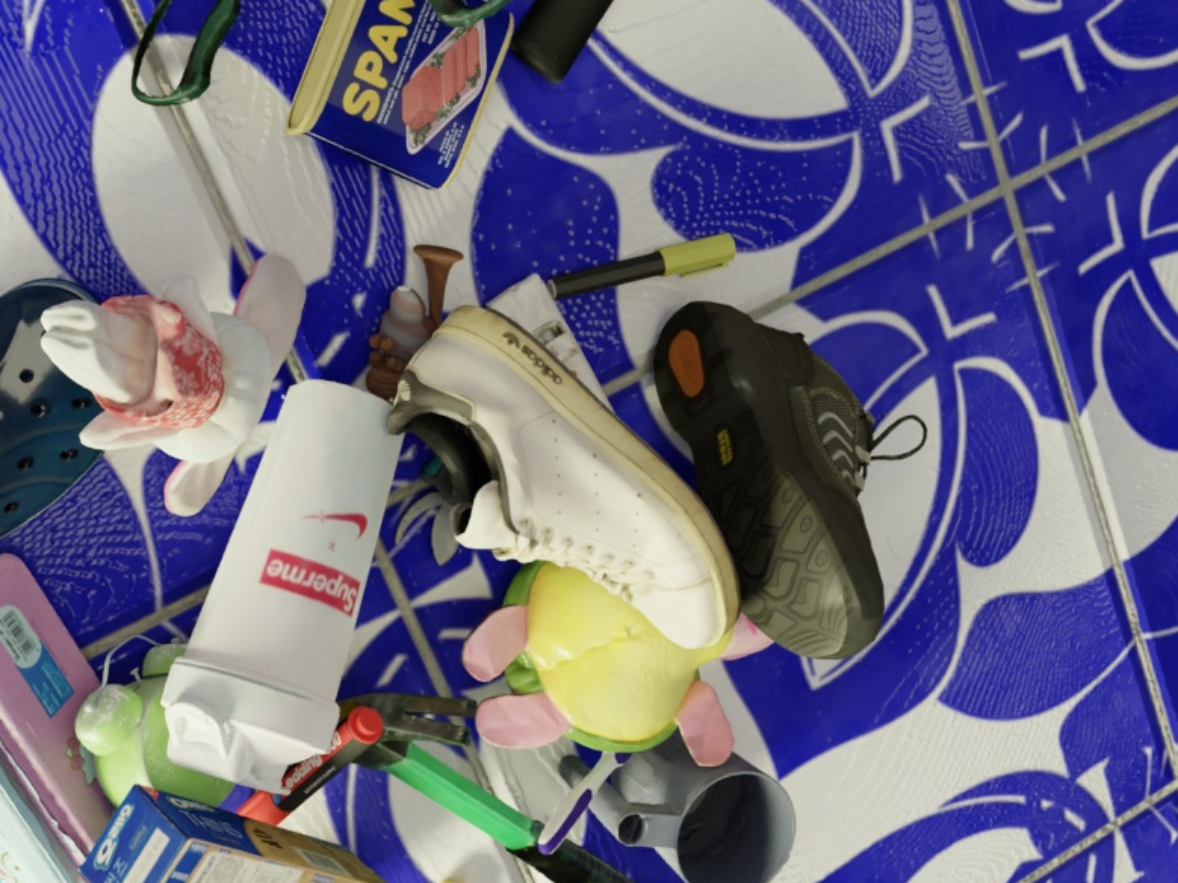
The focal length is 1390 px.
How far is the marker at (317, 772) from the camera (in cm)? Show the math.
Opposite edges: (253, 821), (379, 713)
Real size across the view ≈ 9.6 cm
Apparent size = √((379 - 253)² + (821 - 713)²) = 166 px
Distance = focal length · real size / apparent size = 1390 · 9.6 / 166 = 80.4 cm
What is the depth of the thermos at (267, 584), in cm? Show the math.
Opposite edges: (356, 387), (225, 780)
Real size across the view ≈ 22.9 cm
Apparent size = √((356 - 225)² + (780 - 387)²) = 414 px
Distance = focal length · real size / apparent size = 1390 · 22.9 / 414 = 76.9 cm
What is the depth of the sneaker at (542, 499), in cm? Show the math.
Opposite edges: (411, 356), (713, 645)
Real size across the view ≈ 23.3 cm
Apparent size = √((713 - 411)² + (645 - 356)²) = 418 px
Distance = focal length · real size / apparent size = 1390 · 23.3 / 418 = 77.5 cm
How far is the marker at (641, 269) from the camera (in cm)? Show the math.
Opposite edges: (550, 292), (735, 246)
Real size across the view ≈ 12.0 cm
Apparent size = √((735 - 550)² + (292 - 246)²) = 191 px
Distance = focal length · real size / apparent size = 1390 · 12.0 / 191 = 87.3 cm
